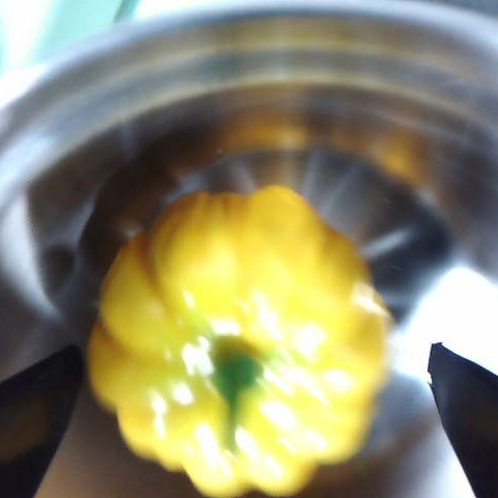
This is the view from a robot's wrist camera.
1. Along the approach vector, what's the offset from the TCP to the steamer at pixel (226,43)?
57 mm
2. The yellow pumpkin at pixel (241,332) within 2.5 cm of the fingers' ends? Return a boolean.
true
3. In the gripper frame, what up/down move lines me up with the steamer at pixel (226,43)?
up by 79 mm
